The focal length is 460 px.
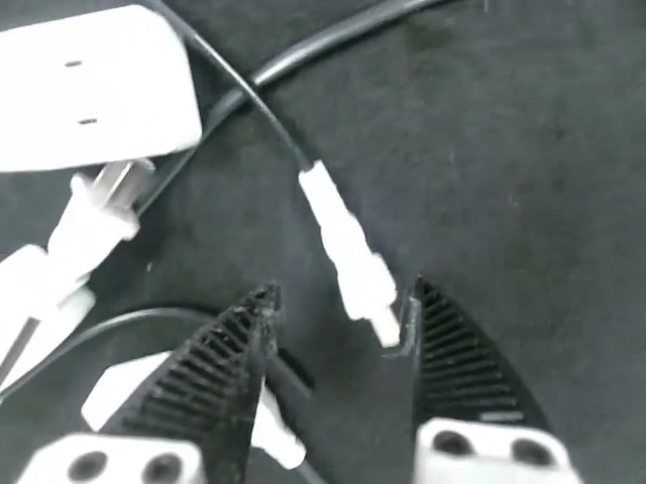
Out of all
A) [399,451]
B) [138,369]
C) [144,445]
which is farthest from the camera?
[399,451]

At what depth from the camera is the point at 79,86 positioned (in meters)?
0.104

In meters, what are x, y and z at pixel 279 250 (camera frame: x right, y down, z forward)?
(-0.012, 0.005, 0.144)

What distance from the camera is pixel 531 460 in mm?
74

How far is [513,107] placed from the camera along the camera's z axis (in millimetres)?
124

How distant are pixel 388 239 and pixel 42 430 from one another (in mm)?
154

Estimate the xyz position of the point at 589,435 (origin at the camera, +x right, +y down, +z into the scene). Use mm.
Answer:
(108, 79, 181)

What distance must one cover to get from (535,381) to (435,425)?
108mm

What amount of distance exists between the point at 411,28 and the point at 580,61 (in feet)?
0.149

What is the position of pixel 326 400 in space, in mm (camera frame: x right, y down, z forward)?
(4, 62, 173)

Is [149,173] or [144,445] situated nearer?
[144,445]

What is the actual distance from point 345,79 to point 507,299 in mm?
89

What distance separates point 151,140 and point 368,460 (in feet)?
0.494

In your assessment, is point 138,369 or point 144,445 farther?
point 138,369

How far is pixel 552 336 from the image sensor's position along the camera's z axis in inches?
6.26

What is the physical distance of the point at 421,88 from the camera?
122mm

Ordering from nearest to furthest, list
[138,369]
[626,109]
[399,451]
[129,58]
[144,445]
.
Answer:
[144,445], [129,58], [626,109], [138,369], [399,451]

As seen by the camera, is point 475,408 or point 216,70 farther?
point 216,70

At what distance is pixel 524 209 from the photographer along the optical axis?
0.138 m

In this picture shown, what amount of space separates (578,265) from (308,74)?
0.103 metres

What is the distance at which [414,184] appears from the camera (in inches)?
5.27

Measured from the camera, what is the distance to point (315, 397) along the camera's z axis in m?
0.172

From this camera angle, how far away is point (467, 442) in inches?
3.01
